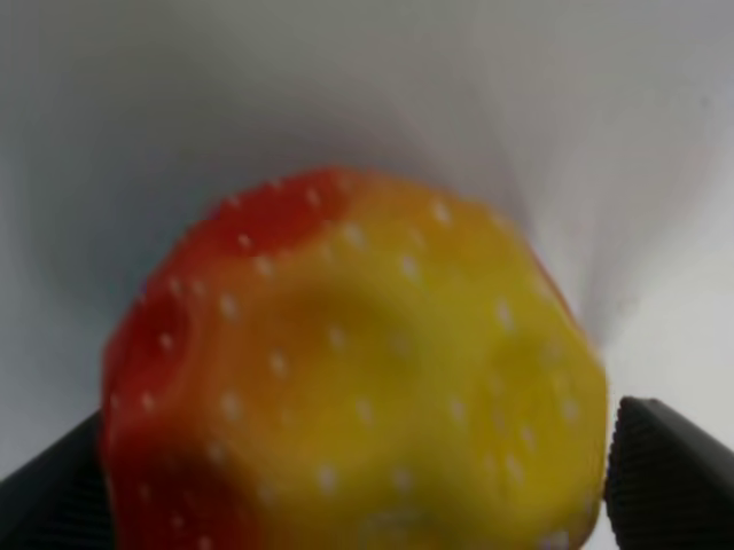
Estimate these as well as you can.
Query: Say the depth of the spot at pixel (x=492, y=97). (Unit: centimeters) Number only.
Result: 11.4
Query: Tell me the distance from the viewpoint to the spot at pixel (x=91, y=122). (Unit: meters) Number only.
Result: 0.109
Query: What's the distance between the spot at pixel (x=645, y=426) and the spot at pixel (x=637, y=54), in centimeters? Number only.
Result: 5.9
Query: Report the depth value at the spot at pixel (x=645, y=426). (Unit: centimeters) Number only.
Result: 10.7
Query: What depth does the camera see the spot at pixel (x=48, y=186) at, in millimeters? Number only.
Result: 112
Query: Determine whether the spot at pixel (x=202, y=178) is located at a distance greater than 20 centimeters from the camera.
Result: No
